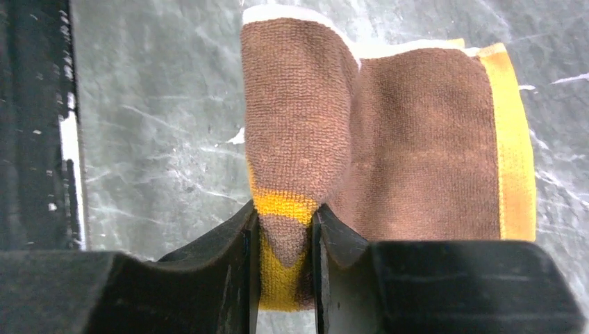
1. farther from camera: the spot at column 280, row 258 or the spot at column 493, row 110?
The spot at column 493, row 110 is further away.
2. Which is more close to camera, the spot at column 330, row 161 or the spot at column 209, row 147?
It's the spot at column 330, row 161.
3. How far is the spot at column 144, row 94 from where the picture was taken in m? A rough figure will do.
I'd estimate 0.21 metres.
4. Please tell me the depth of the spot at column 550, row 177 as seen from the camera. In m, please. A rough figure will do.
0.20 metres from the camera.
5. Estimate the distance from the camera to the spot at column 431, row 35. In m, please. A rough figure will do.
About 0.21 metres.
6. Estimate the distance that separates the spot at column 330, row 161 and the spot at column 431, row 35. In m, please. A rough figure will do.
About 0.16 metres, straight-line.
